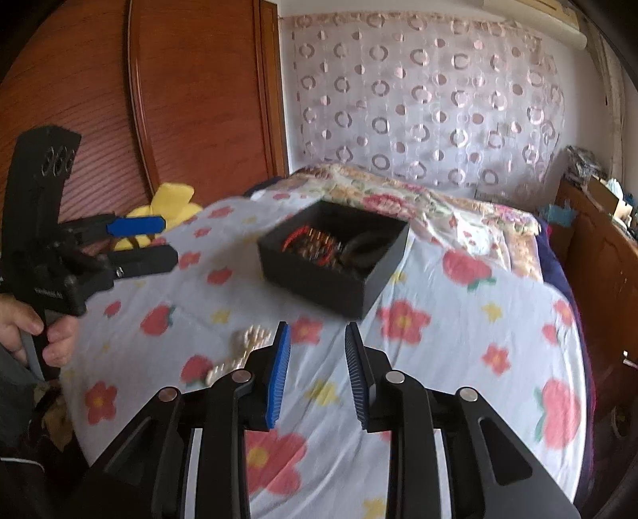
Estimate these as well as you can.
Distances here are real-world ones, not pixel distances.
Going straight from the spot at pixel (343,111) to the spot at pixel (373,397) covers 217.1 centimeters.
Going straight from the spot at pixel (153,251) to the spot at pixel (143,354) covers 15.8 centimeters.
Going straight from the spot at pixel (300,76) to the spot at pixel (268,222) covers 205.7 centimeters.
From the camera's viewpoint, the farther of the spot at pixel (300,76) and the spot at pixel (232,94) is the spot at pixel (300,76).
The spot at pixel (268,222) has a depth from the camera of 40.1 centimeters.
